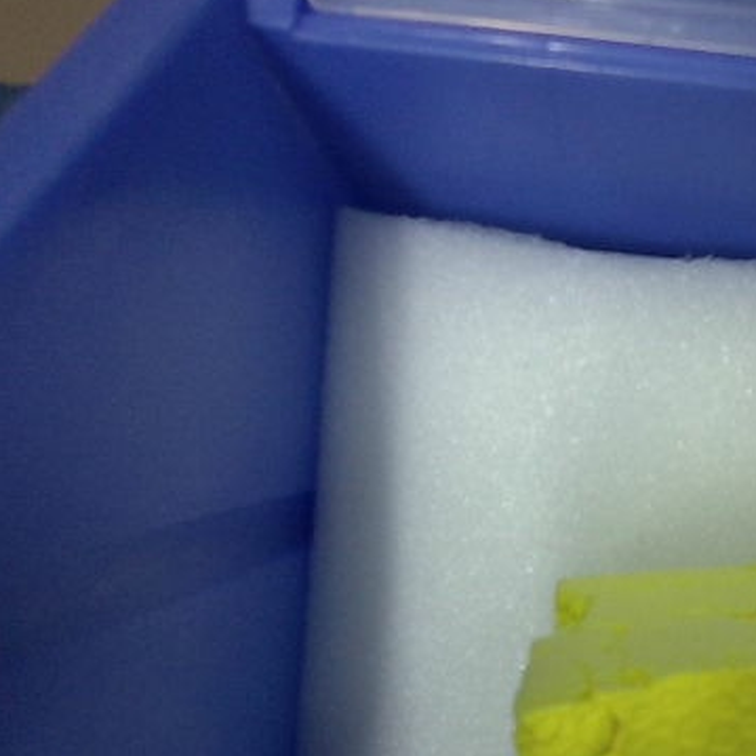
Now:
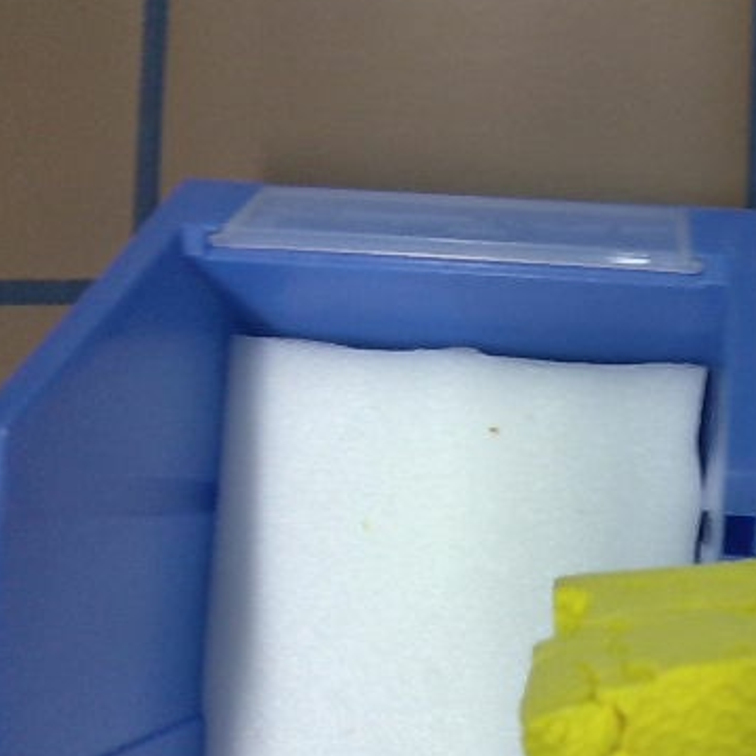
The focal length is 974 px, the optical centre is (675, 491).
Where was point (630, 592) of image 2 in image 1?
moved
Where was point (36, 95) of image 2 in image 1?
out of view
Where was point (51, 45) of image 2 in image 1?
out of view
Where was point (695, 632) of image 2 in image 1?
moved
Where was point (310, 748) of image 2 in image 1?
out of view
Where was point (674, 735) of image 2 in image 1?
moved
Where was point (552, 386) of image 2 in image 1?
out of view
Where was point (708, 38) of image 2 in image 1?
out of view
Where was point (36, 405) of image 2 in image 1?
out of view
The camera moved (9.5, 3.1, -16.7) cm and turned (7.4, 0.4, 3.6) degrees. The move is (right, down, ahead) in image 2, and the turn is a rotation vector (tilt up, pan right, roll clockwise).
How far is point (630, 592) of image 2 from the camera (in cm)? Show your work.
Same point in image 1: it moved, so can't triangulate
Depth ≈ 14.8 cm
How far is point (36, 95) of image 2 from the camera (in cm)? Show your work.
Same point in image 1: out of view, so can't triangulate
Depth ≈ 37.9 cm
